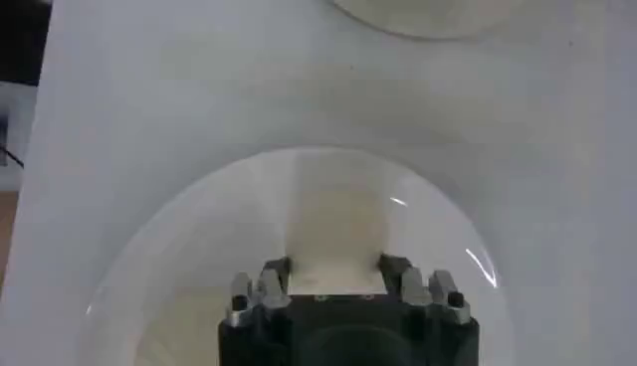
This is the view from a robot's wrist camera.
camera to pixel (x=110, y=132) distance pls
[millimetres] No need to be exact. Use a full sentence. From the lens, pixel (x=110, y=132) is about 222 mm away.
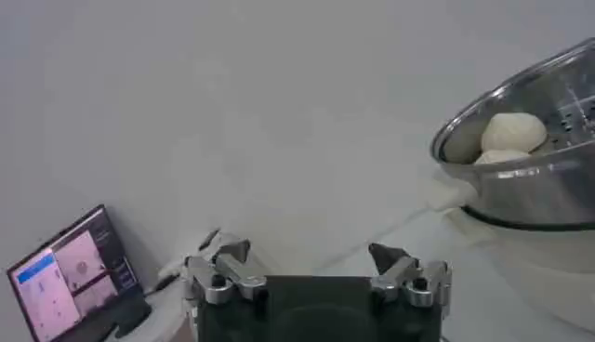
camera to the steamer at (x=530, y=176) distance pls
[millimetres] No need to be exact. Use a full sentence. From the lens, the steamer at (x=530, y=176) is about 246 mm away.
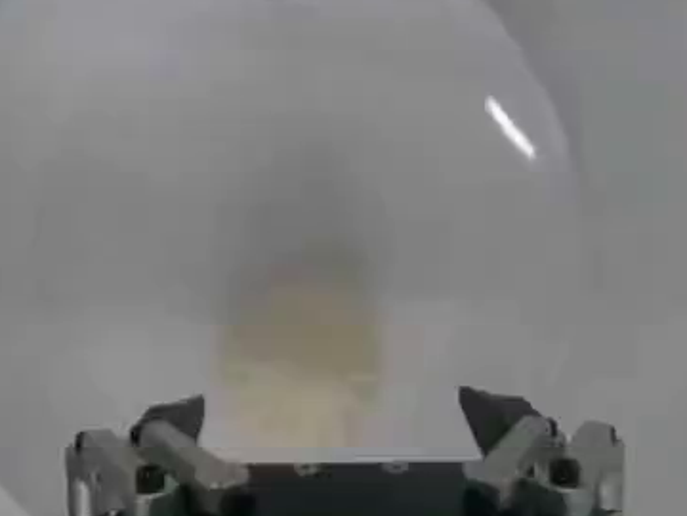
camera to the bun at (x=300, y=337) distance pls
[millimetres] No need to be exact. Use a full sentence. From the lens, the bun at (x=300, y=337) is about 306 mm away.
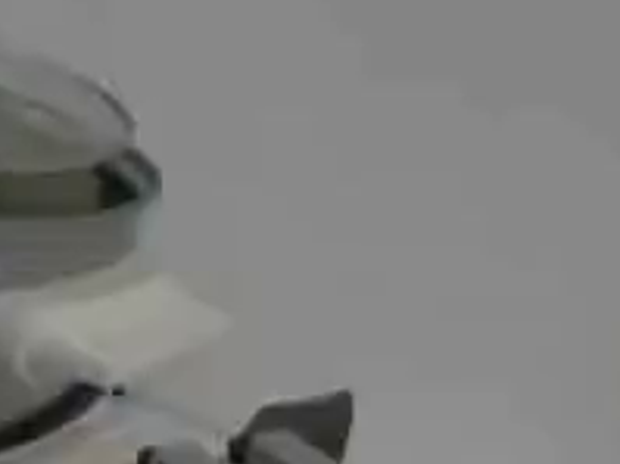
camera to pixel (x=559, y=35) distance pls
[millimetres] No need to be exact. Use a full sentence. From the lens, pixel (x=559, y=35) is about 627 mm away.
